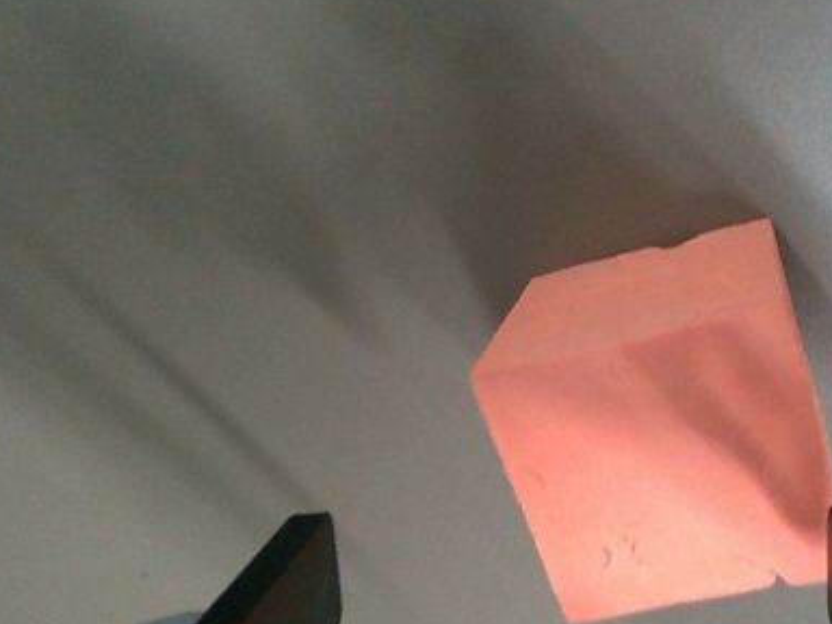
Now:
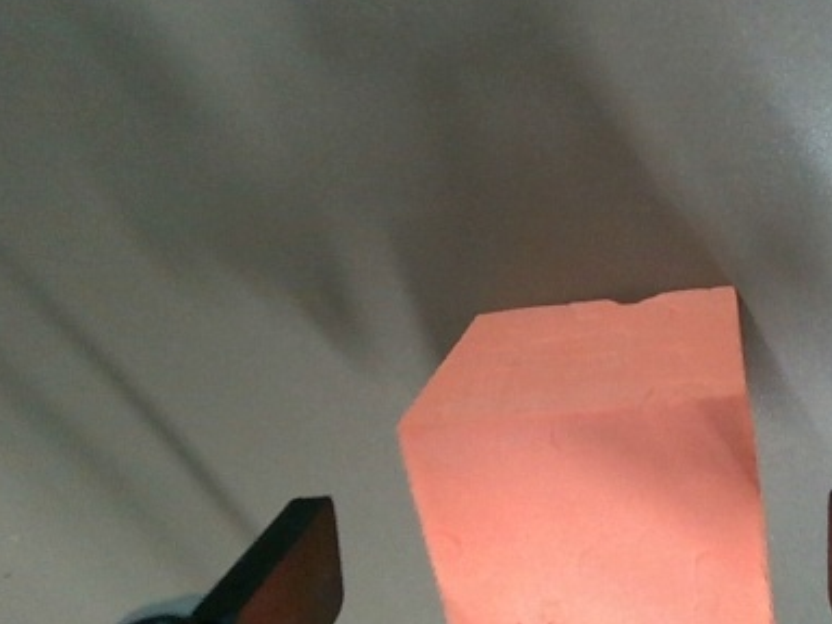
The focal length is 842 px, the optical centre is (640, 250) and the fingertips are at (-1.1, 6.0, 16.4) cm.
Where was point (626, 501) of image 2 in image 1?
[688, 412]
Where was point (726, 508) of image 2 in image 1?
[783, 414]
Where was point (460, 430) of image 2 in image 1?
[528, 371]
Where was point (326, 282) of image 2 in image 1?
[385, 259]
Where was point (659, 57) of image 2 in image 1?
[673, 33]
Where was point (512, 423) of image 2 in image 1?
[575, 360]
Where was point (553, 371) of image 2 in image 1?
[607, 309]
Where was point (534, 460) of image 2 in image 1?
[599, 391]
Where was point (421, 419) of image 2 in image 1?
[491, 366]
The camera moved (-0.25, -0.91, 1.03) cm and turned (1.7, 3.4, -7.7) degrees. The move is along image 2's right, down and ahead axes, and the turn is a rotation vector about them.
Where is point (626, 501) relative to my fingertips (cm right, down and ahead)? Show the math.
Match in image 1: (688, 412)
Lens distortion: small
Without the rotation = (688, 412) rotated by (-1.7, -3.4, 7.7) degrees = (614, 439)
Parallax in y = 439 - 501 = -62 px
Pixels from centre = 439 - 250 = 189 px
Depth = (focal length · move down - pixels from centre · move ahead) / parallax = (842 · (-0.91) - 189 · 1.03) / (-62) = (-766.22 - 194.67) / (-62) = -960.89 / (-62) = 15.5 cm
Right of the camera = (x - centre x) · depth / focal length = (626 - 640) · 15.5 / 842 = -0.3 cm
Down from the camera = (y - centre y) · depth / focal length = (501 - 250) · 15.5 / 842 = 4.6 cm
Offset = (right, down, depth) - fingertips = (-0.3, 4.6, 15.5) - (-1.1, 6.0, 16.4) = (0.8, -1.4, -0.9) cm
Between the fingers? maybe
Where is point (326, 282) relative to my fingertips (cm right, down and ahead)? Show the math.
Match in image 1: (385, 259)
Lens distortion: small
Without the rotation = (385, 259) rotated by (-1.7, -3.4, 7.7) degrees = (329, 246)
Parallax in y = 246 - 282 = -36 px
Pixels from centre = 246 - 250 = -4 px
Depth = (focal length · move down - pixels from centre · move ahead) / parallax = (842 · (-0.91) - (-4) · 1.03) / (-36) = (-766.22 - (-4.12)) / (-36) = -762.1 / (-36) = 21.2 cm
Right of the camera = (x - centre x) · depth / focal length = (326 - 640) · 21.2 / 842 = -7.9 cm
Down from the camera = (y - centre y) · depth / focal length = (282 - 250) · 21.2 / 842 = 0.8 cm
Offset = (right, down, depth) - fingertips = (-7.9, 0.8, 21.2) - (-1.1, 6.0, 16.4) = (-6.8, -5.2, 4.8) cm
Between the fingers? no
